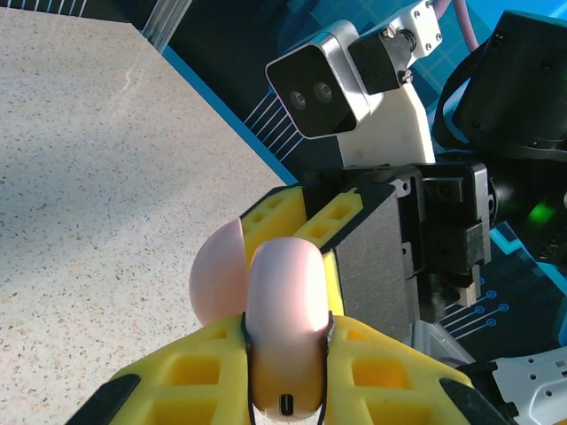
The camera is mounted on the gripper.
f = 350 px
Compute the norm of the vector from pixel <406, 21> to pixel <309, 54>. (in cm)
4.1 cm
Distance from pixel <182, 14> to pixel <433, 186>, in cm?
70.5 cm
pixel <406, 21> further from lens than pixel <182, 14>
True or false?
false
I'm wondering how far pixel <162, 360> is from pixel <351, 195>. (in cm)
8.9 cm
